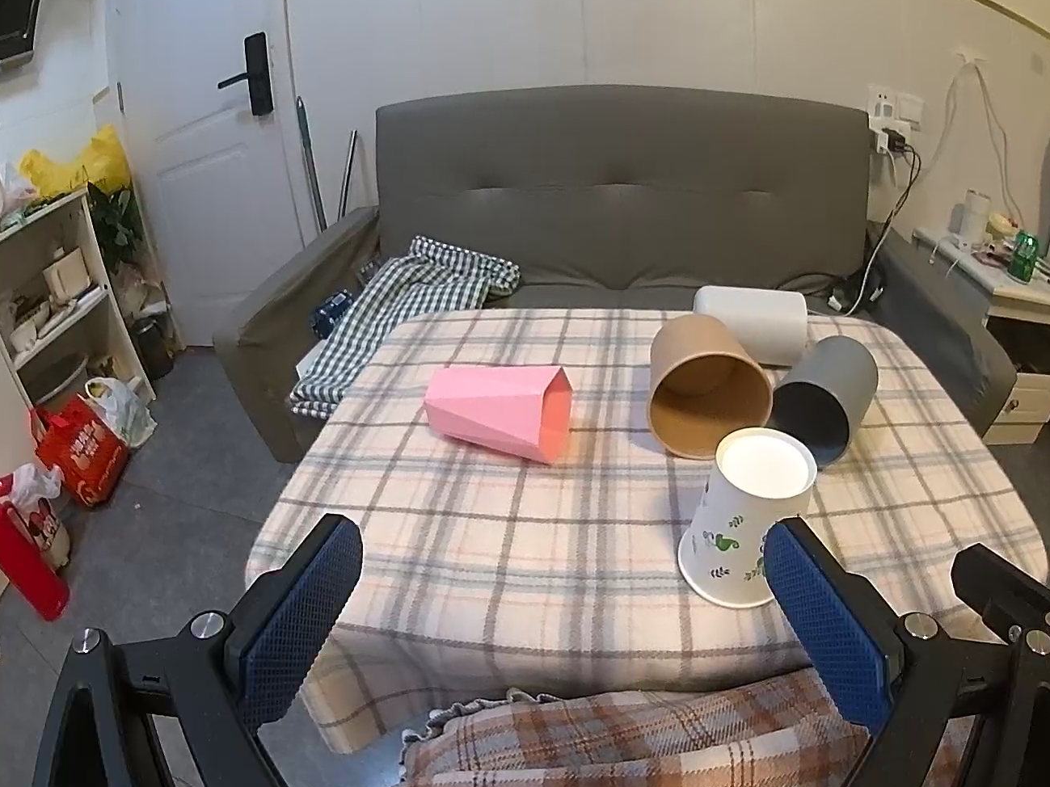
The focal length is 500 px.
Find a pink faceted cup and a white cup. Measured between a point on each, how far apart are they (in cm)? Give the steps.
Pink faceted cup: at (499, 413), depth ≈ 32.9 cm
White cup: at (754, 312), depth ≈ 41.1 cm
Offset across the image ≈ 22.5 cm
Depth offset = 41.1 - 32.9 = 8.2 cm
Straight-line distance = √(offset across the image² + depth offset²) = √(22.5² + 8.2²) = 23.9 cm
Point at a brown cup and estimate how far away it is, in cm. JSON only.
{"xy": [706, 389], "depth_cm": 40.4}
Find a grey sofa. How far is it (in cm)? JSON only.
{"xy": [621, 199], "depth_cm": 100.5}
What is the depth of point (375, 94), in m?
1.048
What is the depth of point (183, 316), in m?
1.538
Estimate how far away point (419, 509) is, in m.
0.315
